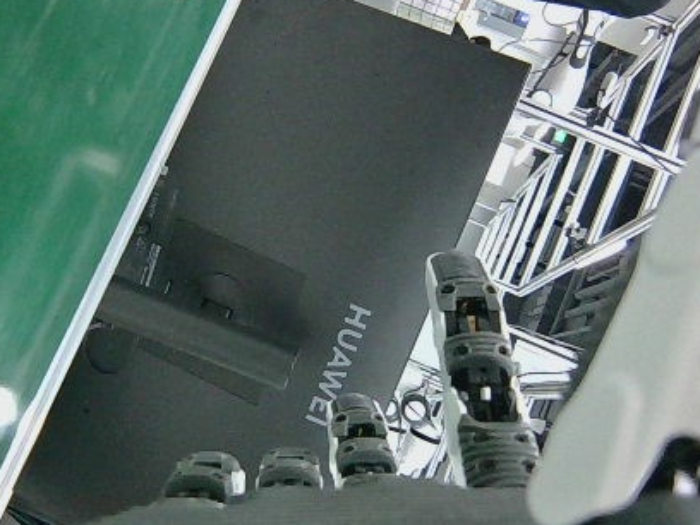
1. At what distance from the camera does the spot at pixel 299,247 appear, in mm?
637
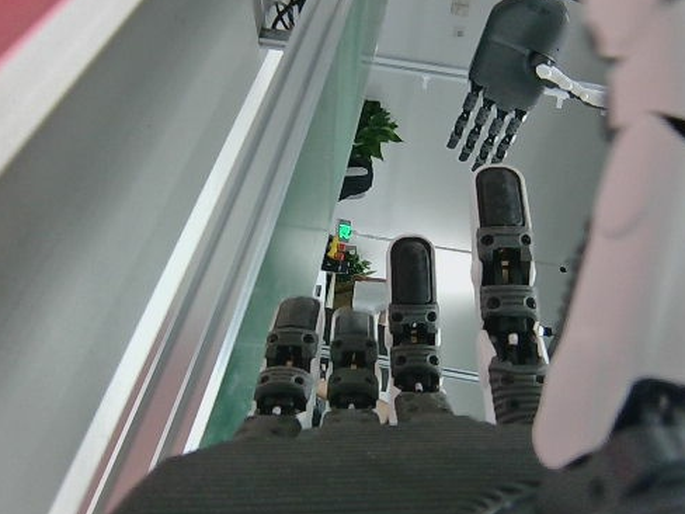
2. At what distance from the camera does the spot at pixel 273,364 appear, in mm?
212
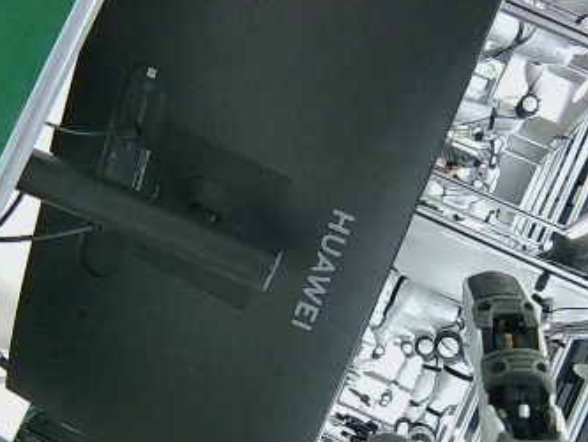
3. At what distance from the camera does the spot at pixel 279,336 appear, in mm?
692
